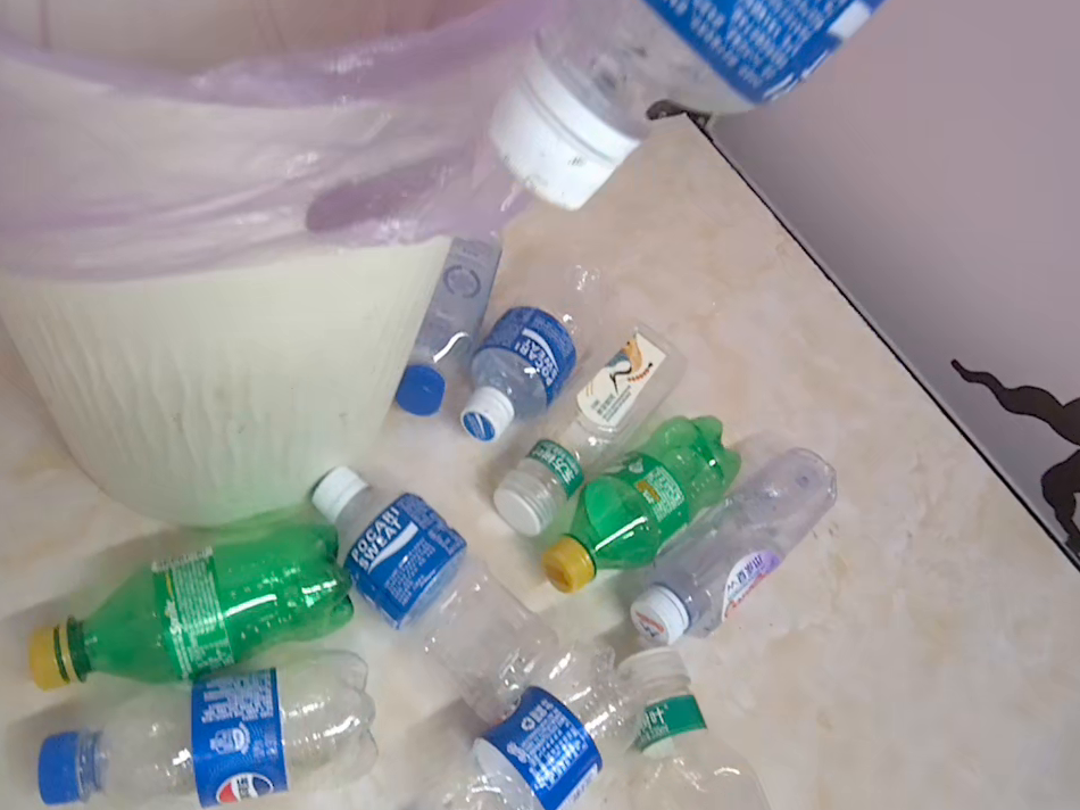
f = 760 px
[request] Out of the Pocari Sweat bottle near (423, 580) and the green bottle near (673, 477), which is closer in? Tell me briefly.
[reply] Should be the Pocari Sweat bottle.
[request] How wide does the green bottle near (673, 477) measure? Tell me briefly.
[reply] Maybe 55 millimeters.
